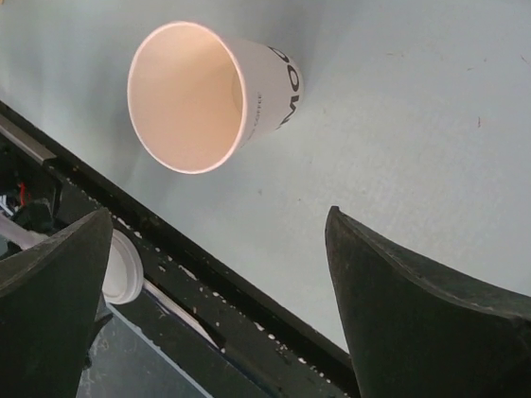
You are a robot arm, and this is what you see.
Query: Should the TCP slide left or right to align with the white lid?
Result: Left.
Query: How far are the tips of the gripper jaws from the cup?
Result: 18.7 centimeters.
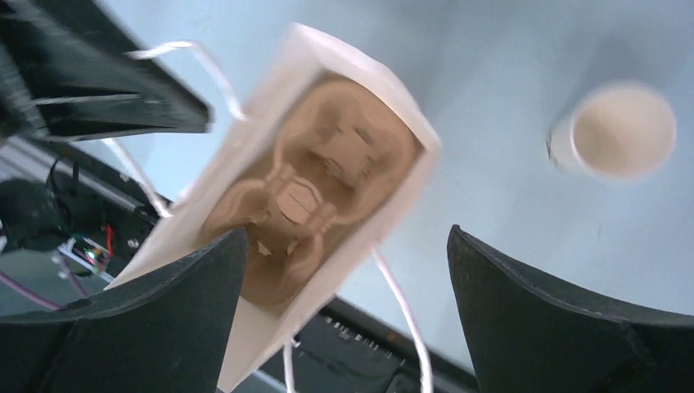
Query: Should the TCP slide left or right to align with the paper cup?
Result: Right.
